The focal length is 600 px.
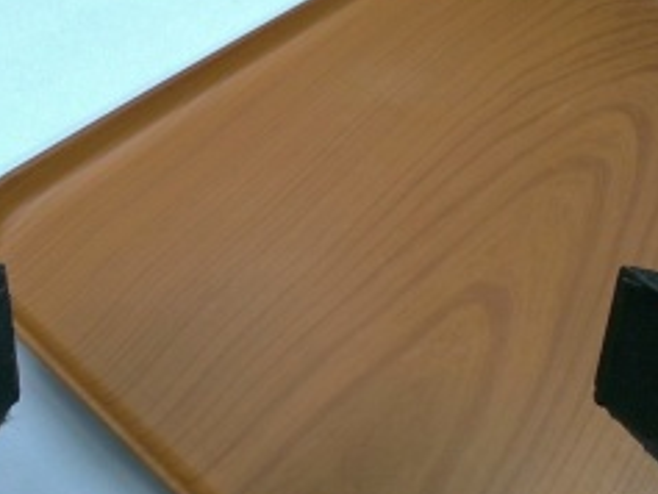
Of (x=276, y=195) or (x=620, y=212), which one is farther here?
(x=620, y=212)

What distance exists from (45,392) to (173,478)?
44mm

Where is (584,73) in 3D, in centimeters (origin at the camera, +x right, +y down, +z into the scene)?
(11.9, -8.2, 30.2)

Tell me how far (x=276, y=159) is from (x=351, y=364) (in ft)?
0.29

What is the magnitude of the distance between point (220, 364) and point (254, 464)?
0.100 feet

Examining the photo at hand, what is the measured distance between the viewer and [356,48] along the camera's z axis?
0.945 ft

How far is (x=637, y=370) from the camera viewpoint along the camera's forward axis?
90 mm

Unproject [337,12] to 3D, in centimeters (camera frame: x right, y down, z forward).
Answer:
(0.3, -11.7, 30.3)

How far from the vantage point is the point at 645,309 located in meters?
0.09

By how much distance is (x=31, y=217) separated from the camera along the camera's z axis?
19.4 cm

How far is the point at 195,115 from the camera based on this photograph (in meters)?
0.24

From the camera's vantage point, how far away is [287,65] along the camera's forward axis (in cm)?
27.1

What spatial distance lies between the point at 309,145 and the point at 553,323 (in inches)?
4.27

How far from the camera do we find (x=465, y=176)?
0.792ft

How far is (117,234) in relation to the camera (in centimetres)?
19.6

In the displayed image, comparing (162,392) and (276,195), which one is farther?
(276,195)
